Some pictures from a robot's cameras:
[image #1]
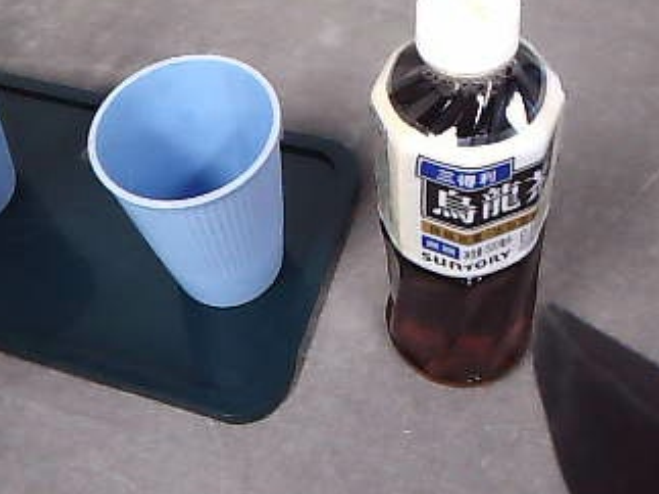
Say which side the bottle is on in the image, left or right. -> right
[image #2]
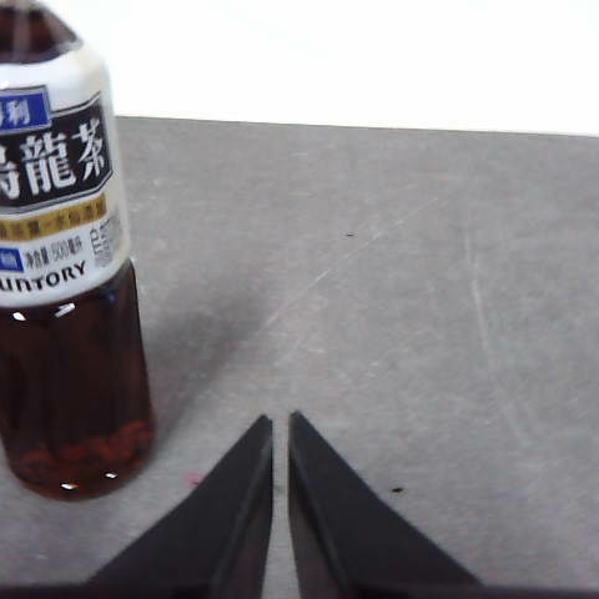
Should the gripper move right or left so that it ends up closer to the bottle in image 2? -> left
